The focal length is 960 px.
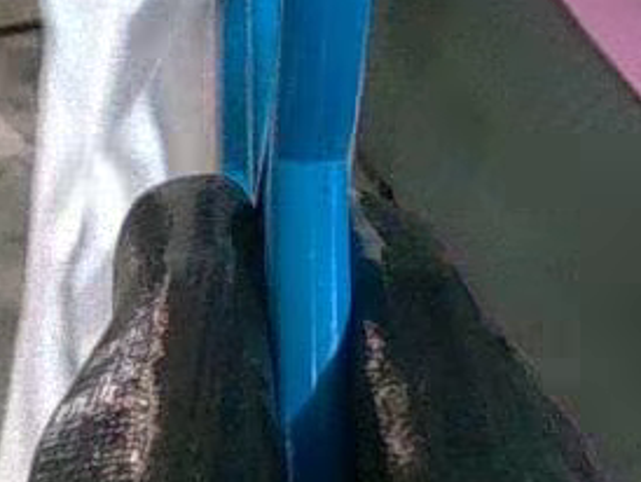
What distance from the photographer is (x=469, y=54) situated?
89.0 centimetres

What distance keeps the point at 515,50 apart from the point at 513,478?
819mm

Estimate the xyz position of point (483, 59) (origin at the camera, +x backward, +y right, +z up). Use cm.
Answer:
(-88.1, 14.7, 16.6)

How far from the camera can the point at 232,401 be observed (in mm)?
62

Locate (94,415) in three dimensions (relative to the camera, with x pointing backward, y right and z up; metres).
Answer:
(-0.062, -0.015, -0.011)

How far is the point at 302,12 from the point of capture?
67 millimetres

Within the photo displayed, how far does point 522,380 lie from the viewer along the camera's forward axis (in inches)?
2.70

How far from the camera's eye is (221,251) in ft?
0.24

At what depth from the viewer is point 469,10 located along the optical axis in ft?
2.86

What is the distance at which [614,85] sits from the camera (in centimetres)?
75.9

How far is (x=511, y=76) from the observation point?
0.87 m

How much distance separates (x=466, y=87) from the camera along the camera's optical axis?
919 millimetres

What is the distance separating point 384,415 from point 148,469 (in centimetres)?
1.6

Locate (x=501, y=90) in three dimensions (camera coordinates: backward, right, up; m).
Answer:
(-0.882, 0.163, 0.138)

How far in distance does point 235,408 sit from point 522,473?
18 millimetres
